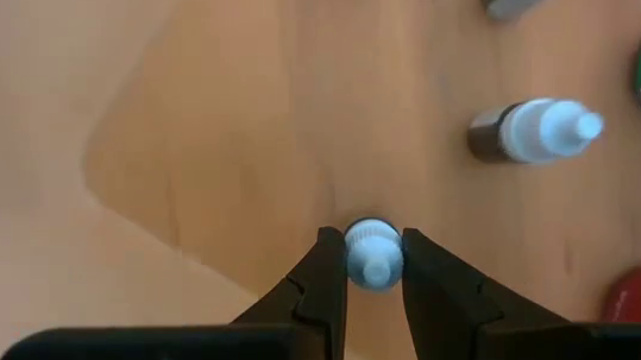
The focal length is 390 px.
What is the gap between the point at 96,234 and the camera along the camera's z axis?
130mm

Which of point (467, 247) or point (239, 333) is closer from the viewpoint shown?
point (239, 333)

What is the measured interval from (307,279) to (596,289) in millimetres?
125

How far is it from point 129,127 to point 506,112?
11.9cm

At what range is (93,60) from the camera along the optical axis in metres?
0.126

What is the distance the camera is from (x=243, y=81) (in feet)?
0.422

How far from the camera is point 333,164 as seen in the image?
13.2cm

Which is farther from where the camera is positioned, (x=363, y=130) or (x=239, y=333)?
(x=363, y=130)

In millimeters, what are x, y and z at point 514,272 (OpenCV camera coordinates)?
(70, 34, 137)

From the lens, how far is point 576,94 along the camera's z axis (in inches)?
5.26

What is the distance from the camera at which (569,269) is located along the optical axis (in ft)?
0.451

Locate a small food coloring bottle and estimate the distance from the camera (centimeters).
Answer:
[371, 253], 9.2 centimeters

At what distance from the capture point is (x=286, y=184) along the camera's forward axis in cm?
13.1

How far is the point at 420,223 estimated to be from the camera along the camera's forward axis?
0.134m

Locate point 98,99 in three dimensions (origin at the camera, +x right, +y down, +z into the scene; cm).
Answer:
(-7.2, -2.6, 12.7)

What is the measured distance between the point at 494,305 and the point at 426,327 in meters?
0.022

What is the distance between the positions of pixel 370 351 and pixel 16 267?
122mm
